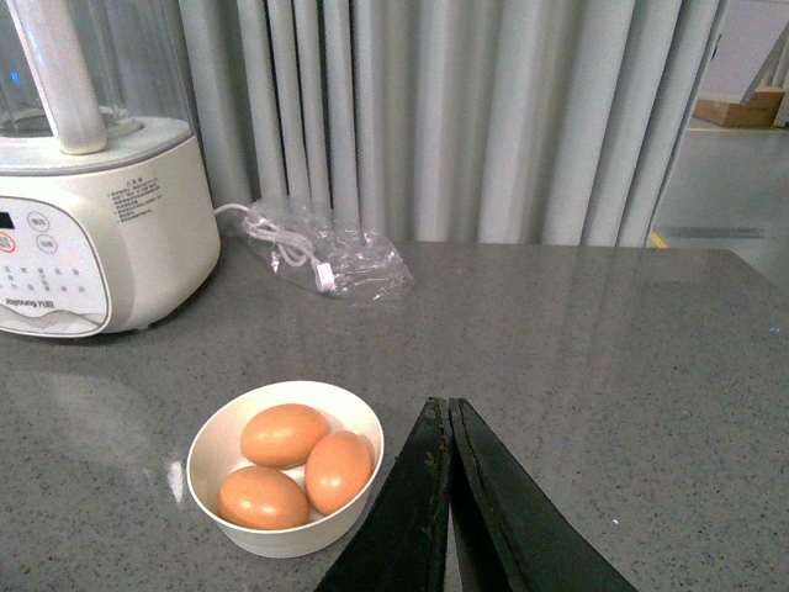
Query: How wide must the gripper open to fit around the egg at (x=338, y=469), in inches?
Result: It measures about 1.9 in.
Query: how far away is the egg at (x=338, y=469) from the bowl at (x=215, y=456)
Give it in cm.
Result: About 8.5 cm, straight-line.
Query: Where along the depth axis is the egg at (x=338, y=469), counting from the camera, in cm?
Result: The egg at (x=338, y=469) sits about 29.1 cm away.
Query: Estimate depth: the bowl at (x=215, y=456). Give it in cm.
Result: The camera is 31.3 cm from the bowl at (x=215, y=456).
